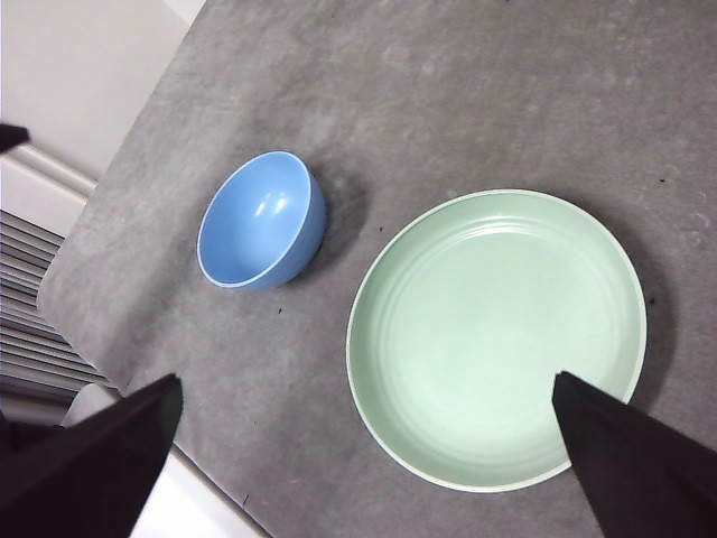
| camera-to-spot at pixel (669, 147) distance | 0.331 m |
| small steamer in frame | No |
| lens-to-spot at pixel (182, 188) distance | 0.642 m |
